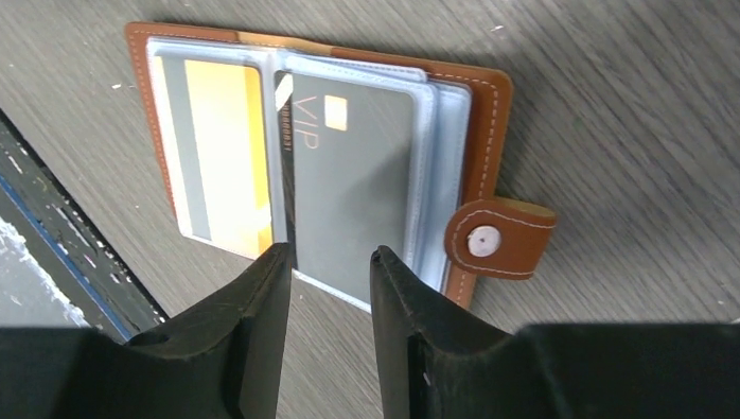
1. Work out whether the orange card @ (x=222, y=151) or the grey VIP credit card @ (x=359, y=172) is the more distant one.
orange card
2. Which is the closer of the two, the surface at (x=86, y=320) or the surface at (x=418, y=94)?
surface at (x=418, y=94)
3. Along the viewing direction, how far away is the surface at (x=437, y=261) (millimetres)? No need to be exact. Leave out the unit.
158
4. What's the camera's distance to the surface at (x=392, y=42) (millimetres)? No need to be exact. Leave out the unit.
143
5. camera to the surface at (x=287, y=47) distance pls
Give it in millimetres. No need to be exact. Leave out the unit.
156
6. Tell me how far into the scene the surface at (x=699, y=62) sits, measured from the camera. Give it in millimetres. No need to be exact. Leave out the unit.
112
7. I'm wondering how far the orange card @ (x=222, y=151) is from the surface at (x=376, y=314). Give it in millimetres. No need to be exact. Leave out the unit.
101
8. Next, the distance between the surface at (x=437, y=261) and the grey VIP credit card @ (x=359, y=172). Give it in millimetres. No need to be exact. Leave out the unit.
40
